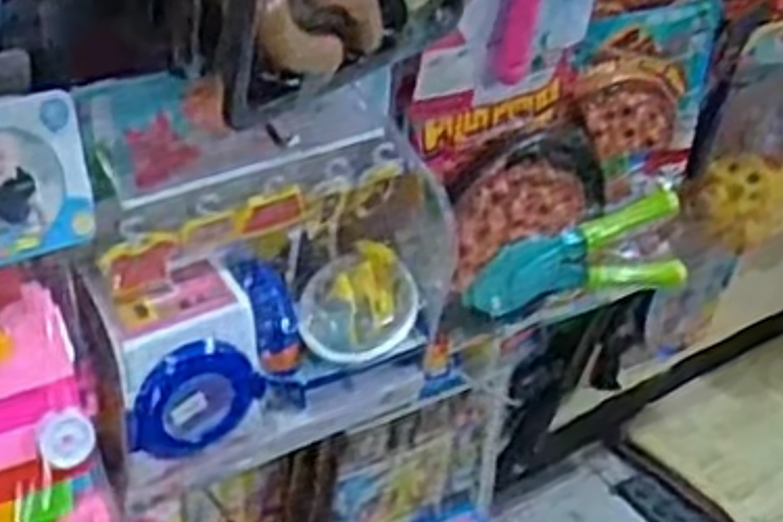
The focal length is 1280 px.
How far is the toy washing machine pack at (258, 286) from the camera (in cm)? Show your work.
Opposite edges: (166, 72), (166, 494)
True size ~ 25.2 cm
Apparent size = 494 - 72 = 422 px
Distance = focal length * true size / apparent size = 1280 * 25.2 / 422 = 76.4 cm
